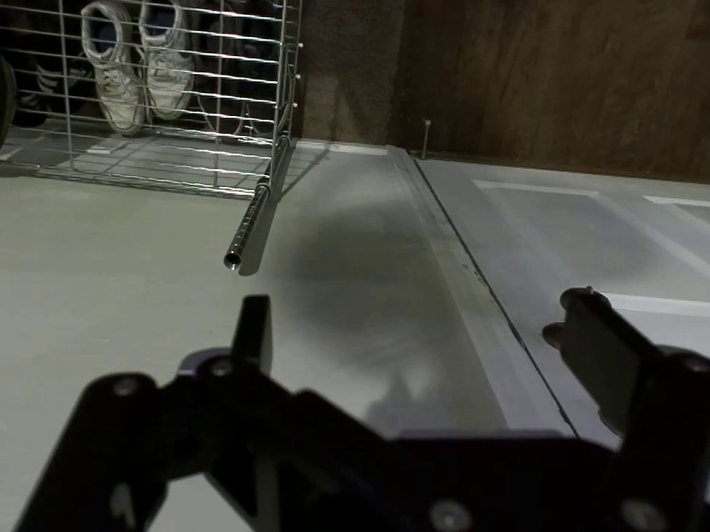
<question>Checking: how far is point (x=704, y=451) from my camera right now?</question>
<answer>9 cm</answer>
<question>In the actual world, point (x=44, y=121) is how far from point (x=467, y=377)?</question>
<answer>119 cm</answer>
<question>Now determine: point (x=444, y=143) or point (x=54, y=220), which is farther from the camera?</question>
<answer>point (x=444, y=143)</answer>
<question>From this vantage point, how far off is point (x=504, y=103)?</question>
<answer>148 cm</answer>
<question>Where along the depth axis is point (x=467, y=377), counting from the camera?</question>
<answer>54 cm</answer>
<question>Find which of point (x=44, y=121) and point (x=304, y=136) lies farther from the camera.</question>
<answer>point (x=304, y=136)</answer>
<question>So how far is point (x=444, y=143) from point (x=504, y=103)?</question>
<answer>18 cm</answer>
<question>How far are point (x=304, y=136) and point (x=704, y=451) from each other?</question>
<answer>145 cm</answer>
